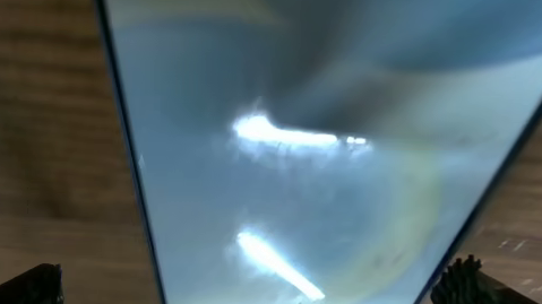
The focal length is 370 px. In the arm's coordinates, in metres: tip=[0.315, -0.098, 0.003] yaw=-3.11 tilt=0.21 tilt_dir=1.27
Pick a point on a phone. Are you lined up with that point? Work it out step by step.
Phone: pixel (337, 77)
Spot straight below the gripper: (239, 247)
Gap right in the picture ≈ 0.019 m
Gap up in the picture ≈ 0.053 m
Picture right, in the arm's axes = (cos(yaw), sin(yaw)) = (cos(-3.11), sin(-3.11)) = (-1.000, -0.032)
Picture up, in the arm's axes = (-sin(yaw), cos(yaw)) = (0.032, -1.000)
Move = gap right * picture right + gap up * picture up = 0.019 * (-1.000, -0.032) + 0.053 * (0.032, -1.000) = (-0.017, -0.054) m
New position = tip + move = (0.315, -0.098) + (-0.017, -0.054) = (0.298, -0.152) m
Length of the move = sqrt((-0.017)^2 + (-0.054)^2) = 0.057 m
Lined up (within 0.02 m)? 0.057 >= 0.02, so no
